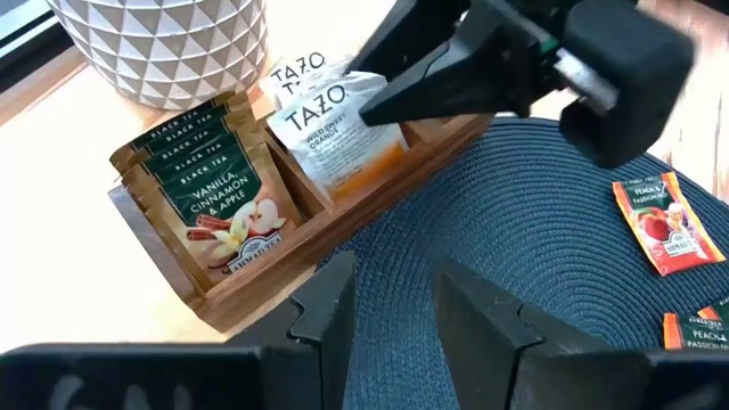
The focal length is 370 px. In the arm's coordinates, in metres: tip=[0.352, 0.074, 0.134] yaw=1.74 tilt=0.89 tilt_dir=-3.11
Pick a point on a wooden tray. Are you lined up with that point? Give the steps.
Wooden tray: pixel (341, 205)
Where the gripper would land if lowered vertically: (350, 348)
Error right in the picture ≈ -0.012 m
Error up in the picture ≈ 0.071 m
Picture right, in the arm's axes = (cos(yaw), sin(yaw)) = (cos(1.74), sin(1.74)) = (-0.168, 0.986)
Picture up, in the arm's axes = (-sin(yaw), cos(yaw)) = (-0.986, -0.168)
Move = error right × picture right + error up × picture up = -0.012 × (-0.168, 0.986) + 0.071 × (-0.986, -0.168) = (-0.068, -0.024) m
Goal = tip + move = (0.352, 0.074) + (-0.068, -0.024) = (0.284, 0.050) m
Distance to move = √((-0.068)² + (-0.024)²) = 0.072 m
Lined up (within 0.02 m)? 0.072 ≥ 0.02, so no
